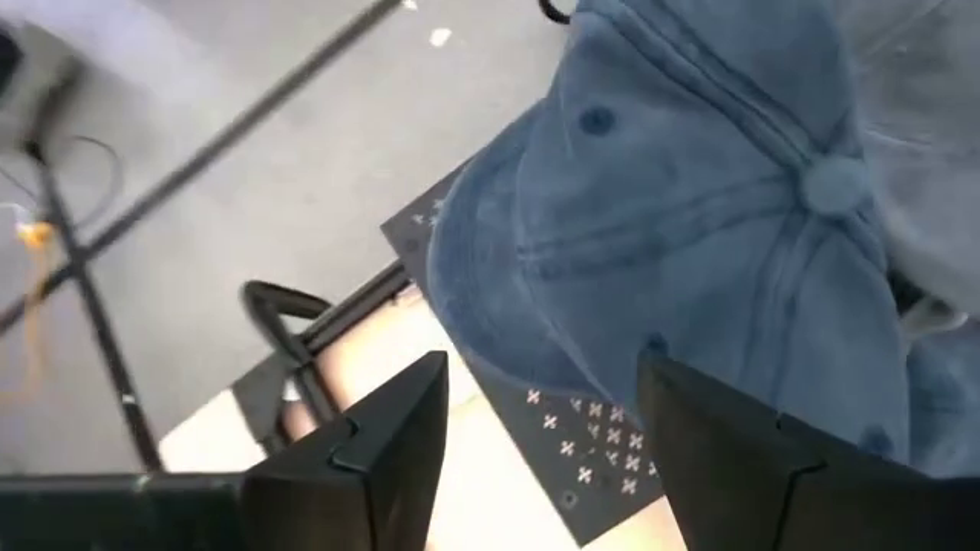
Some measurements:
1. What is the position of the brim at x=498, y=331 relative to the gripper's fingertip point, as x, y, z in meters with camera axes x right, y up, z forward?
(-0.008, 0.000, 0.078)
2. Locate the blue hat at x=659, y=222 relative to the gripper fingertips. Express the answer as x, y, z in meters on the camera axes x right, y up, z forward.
(0.039, 0.036, 0.038)
